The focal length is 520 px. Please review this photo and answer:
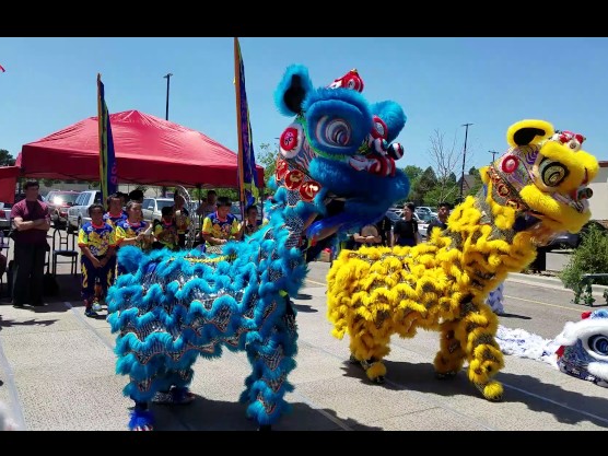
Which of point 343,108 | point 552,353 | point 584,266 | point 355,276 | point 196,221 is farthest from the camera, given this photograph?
point 584,266

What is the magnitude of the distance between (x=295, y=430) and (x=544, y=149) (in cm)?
270

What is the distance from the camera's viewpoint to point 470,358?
420 centimetres

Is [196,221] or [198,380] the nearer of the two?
[198,380]

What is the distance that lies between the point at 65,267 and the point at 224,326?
31.3 feet

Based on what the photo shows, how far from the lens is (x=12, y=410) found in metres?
3.65

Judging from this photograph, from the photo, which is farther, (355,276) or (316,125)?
(355,276)

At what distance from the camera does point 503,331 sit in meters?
6.16

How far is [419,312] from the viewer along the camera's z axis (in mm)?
4184

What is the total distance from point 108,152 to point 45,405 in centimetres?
436

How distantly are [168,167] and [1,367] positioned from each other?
435 cm

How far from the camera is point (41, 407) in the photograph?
3.75 metres

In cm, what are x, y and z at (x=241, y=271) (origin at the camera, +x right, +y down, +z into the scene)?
(-39, 27, 323)

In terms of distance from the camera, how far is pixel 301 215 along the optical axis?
10.2 feet

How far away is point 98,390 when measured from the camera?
4.12m

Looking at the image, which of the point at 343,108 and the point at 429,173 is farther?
the point at 429,173

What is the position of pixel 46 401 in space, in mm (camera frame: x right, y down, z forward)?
(-1909, 1290, 3855)

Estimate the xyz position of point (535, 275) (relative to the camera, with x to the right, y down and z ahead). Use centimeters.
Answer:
(568, 115, 1254)

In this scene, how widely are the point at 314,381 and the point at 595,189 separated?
22.8 meters

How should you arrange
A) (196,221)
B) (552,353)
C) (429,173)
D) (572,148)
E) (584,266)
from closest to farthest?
(572,148), (552,353), (196,221), (584,266), (429,173)

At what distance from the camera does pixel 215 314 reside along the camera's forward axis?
122 inches

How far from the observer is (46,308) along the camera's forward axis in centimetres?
699

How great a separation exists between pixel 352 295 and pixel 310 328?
2.10 m
